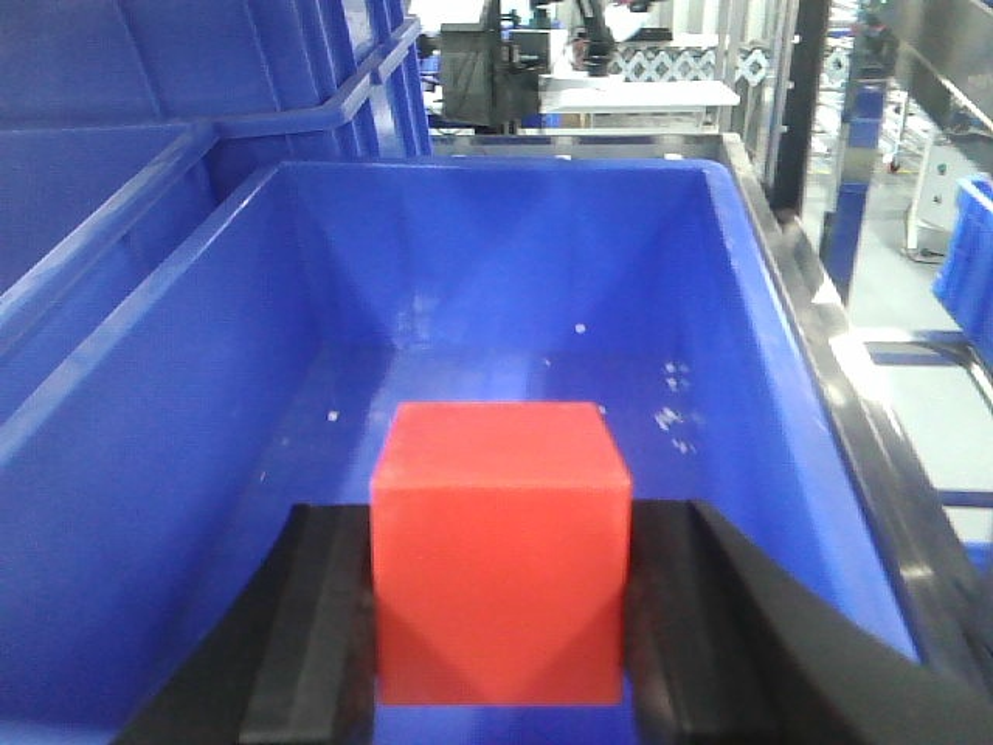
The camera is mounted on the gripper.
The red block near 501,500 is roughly 34 millimetres across.
